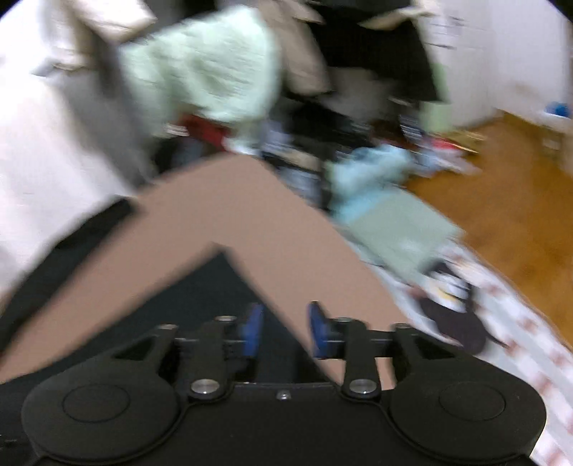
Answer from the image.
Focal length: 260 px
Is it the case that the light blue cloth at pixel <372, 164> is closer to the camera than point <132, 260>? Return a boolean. False
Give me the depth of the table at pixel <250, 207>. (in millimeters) The table at pixel <250, 207> sits about 407 mm away.
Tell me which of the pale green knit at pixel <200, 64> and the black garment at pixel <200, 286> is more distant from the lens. The pale green knit is more distant.
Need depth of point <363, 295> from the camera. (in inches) I'd say 10.9 in.
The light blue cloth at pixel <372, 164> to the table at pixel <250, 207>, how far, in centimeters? approx 72.3 cm
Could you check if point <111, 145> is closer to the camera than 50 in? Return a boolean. True
